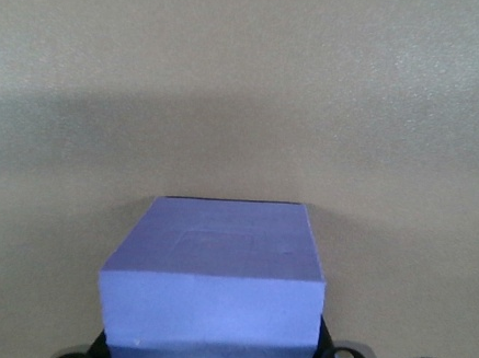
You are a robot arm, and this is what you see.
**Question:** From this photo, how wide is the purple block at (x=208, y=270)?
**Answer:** 2.3 inches

